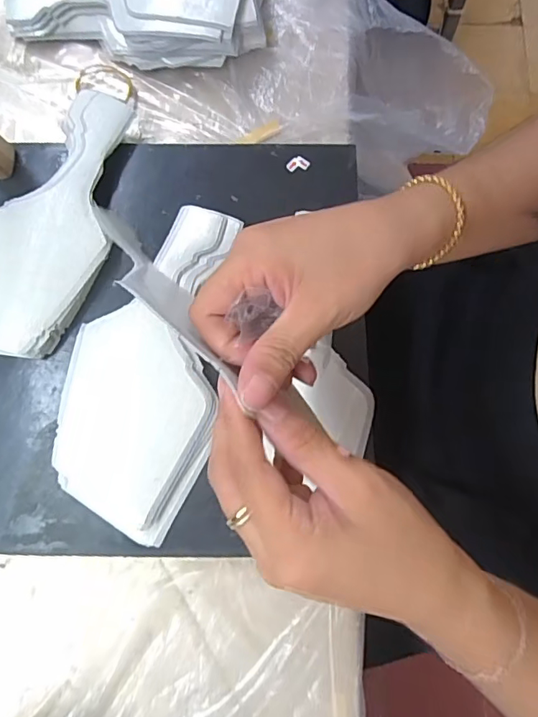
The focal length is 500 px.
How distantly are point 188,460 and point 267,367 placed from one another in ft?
0.511

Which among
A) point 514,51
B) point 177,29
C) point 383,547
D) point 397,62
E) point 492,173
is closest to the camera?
point 383,547

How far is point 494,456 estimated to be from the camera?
0.412 metres

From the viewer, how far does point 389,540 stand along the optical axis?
0.215m

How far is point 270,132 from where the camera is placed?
1.302 ft

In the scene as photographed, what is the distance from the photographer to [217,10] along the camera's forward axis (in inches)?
13.87

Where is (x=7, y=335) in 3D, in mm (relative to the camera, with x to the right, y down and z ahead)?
(-183, -18, 341)

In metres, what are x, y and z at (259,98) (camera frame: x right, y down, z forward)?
(-0.009, -0.228, 0.401)

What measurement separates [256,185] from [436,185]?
16.4 cm

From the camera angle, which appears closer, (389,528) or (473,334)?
(389,528)

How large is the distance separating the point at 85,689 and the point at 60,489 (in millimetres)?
132

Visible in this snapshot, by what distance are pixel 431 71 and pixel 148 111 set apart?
30.5 cm

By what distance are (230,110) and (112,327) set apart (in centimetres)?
21.3

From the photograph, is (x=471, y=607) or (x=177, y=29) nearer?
(x=471, y=607)

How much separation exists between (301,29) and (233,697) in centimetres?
51.7

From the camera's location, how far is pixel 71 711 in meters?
0.368

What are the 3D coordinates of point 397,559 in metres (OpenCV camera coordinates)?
(0.050, 0.076, 0.215)

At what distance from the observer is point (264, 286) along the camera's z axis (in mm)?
226

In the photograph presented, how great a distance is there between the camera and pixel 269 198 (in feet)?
1.238

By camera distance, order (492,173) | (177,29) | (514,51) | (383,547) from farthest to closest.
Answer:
1. (514,51)
2. (177,29)
3. (492,173)
4. (383,547)

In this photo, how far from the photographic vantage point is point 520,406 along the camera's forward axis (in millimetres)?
387

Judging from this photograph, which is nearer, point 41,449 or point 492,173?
point 492,173

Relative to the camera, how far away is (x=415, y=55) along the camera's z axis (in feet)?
1.527
